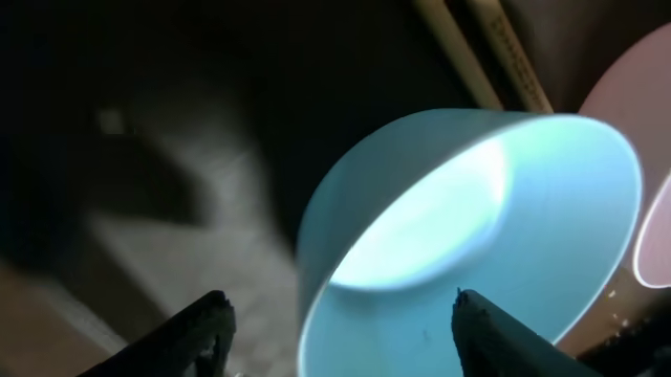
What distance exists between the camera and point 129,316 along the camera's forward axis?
11.3 centimetres

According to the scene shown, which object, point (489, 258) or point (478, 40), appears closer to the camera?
point (478, 40)

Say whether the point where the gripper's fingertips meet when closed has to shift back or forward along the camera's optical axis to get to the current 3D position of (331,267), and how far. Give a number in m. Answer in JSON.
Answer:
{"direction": "back", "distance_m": 0.022}

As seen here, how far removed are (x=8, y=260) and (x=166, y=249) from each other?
38 millimetres

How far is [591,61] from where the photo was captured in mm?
134

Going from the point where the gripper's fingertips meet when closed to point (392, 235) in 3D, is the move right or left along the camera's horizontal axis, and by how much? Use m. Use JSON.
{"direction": "right", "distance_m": 0.023}

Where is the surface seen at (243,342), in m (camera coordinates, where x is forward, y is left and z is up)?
(0.139, 0.039, -0.063)

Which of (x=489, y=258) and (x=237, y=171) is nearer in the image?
(x=237, y=171)

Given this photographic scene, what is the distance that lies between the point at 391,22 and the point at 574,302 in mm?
125

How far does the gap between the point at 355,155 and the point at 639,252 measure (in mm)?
120

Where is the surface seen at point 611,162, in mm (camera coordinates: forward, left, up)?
(97, -79, 8)

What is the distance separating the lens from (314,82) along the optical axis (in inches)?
3.87

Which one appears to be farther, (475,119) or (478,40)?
(478,40)

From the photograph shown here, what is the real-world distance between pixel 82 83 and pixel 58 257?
5.1 cm

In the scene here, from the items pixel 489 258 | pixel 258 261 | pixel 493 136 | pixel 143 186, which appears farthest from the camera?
pixel 489 258

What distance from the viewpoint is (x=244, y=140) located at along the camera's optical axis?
9.9 cm

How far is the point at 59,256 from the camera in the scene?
0.095 metres

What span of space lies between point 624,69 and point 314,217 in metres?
0.135

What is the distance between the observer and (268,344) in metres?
0.144

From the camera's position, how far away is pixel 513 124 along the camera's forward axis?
7.3cm

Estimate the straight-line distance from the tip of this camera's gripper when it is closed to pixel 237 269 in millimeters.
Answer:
43

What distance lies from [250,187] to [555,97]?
124 millimetres

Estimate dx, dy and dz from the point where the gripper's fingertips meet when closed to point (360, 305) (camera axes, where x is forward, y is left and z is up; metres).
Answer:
(0.052, -0.010, -0.017)

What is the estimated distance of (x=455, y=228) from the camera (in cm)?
15.1

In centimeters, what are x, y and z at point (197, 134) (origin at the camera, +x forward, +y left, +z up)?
(9.4, 3.9, 1.5)

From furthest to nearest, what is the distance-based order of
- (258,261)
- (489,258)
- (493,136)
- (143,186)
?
1. (489,258)
2. (258,261)
3. (143,186)
4. (493,136)

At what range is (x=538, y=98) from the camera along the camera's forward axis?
4.99 inches
